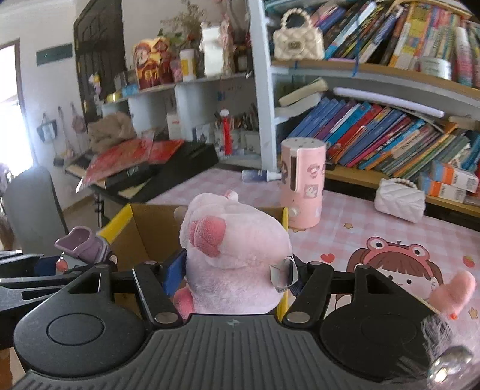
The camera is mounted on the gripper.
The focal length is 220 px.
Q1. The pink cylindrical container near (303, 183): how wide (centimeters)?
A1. 7.9 centimeters

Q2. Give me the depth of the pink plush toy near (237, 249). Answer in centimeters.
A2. 10.1 centimeters

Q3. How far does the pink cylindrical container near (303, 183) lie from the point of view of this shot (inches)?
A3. 14.5 inches

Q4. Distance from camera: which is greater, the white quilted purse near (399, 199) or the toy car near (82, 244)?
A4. The white quilted purse

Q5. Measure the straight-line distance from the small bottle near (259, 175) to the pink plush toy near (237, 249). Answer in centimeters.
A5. 51.1 centimeters

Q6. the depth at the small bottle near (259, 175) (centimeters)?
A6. 59.9 centimeters

